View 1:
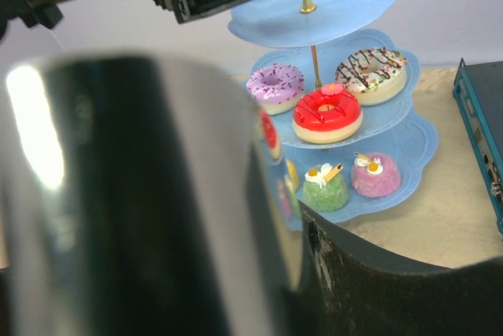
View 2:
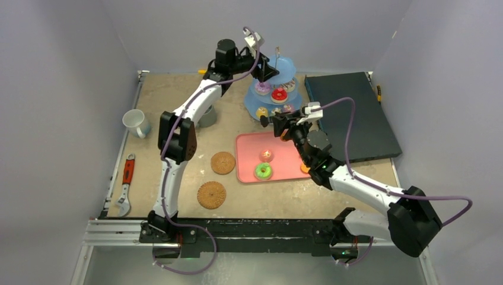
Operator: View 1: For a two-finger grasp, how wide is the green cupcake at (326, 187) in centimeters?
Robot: 5.1
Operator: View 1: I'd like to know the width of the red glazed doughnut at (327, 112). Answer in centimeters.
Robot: 6.7
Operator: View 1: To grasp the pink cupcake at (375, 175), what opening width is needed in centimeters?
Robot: 5.4
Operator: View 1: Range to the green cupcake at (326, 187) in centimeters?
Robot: 35.5
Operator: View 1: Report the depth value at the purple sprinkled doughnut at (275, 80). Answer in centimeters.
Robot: 34.9
